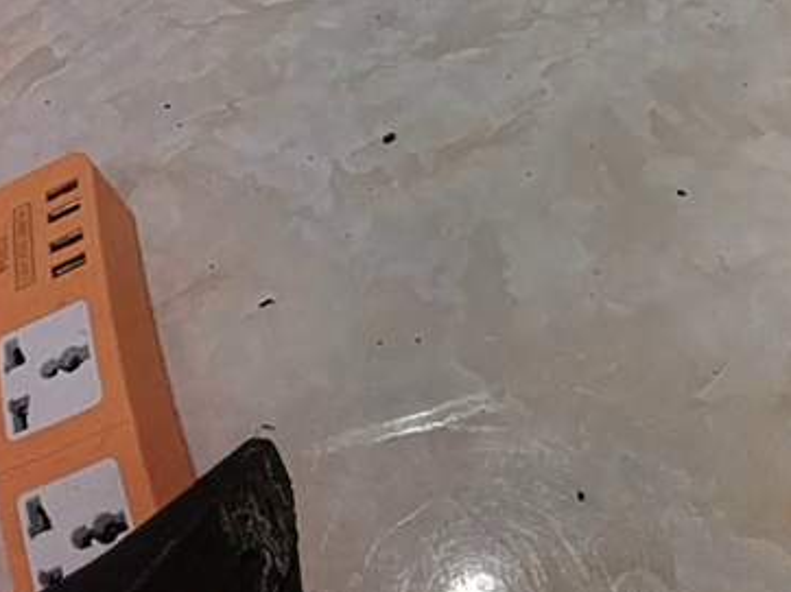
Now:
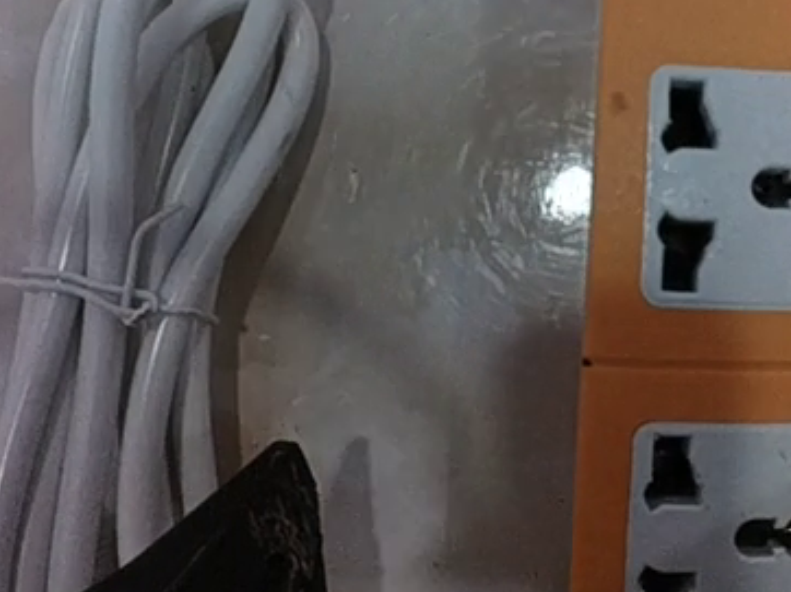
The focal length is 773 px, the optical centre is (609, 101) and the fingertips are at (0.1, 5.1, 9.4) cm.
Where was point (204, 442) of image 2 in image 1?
out of view
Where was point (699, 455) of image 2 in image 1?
[45, 503]
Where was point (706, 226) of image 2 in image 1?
[26, 397]
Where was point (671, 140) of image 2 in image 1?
[8, 368]
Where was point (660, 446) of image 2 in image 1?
[29, 505]
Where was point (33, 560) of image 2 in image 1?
out of view
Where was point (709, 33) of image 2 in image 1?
[16, 315]
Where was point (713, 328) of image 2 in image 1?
[37, 440]
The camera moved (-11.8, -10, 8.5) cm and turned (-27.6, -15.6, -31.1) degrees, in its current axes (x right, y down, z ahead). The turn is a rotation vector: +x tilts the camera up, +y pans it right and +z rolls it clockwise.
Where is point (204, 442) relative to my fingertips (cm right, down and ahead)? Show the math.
In image 1: out of view, so can't triangulate
Depth: about 10.9 cm
Right of the camera: about -6.8 cm
Down from the camera: about 5.7 cm
From the fingertips = (right, down, depth) - fingertips = (-6.8, 5.7, 10.9) - (0.1, 5.1, 9.4) = (-6.9, 0.6, 1.5) cm
Would the fingertips close on that exact spot? no
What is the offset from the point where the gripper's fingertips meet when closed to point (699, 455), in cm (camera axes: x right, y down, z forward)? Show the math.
In image 1: (45, 503)
Lens distortion: large, but it has little effect on this depth
With the camera's turn undone = (45, 503) rotated by (27.6, 15.6, 31.1) degrees = (318, -141)
Shift in y = -141 - 455 = -596 px
Pixels from centre = -141 - 101 = -242 px
Depth = (focal length * move down - pixels from centre * move ahead) / shift = (773 * (-10) - (-242) * 8.5) / (-596) = (-7730 - (-2057)) / (-596) = -5673 / (-596) = 9.5 cm
Right of the camera: about 1.2 cm
Down from the camera: about 4.7 cm
From the fingertips = (right, down, depth) - fingertips = (1.2, 4.7, 9.5) - (0.1, 5.1, 9.4) = (1.1, -0.4, 0.1) cm
Would the fingertips close on that exact spot? yes
